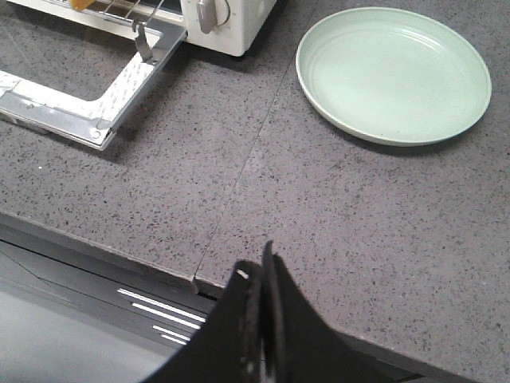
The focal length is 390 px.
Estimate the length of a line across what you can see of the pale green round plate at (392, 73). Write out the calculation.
Actual size ~ 19.4 cm
Edges: (296, 66), (491, 87)
Size in the image = sqrt((491 - 296)**2 + (87 - 66)**2) = 196 px
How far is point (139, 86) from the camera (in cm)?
36.7
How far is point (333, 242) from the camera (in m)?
0.33
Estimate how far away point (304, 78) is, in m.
0.41
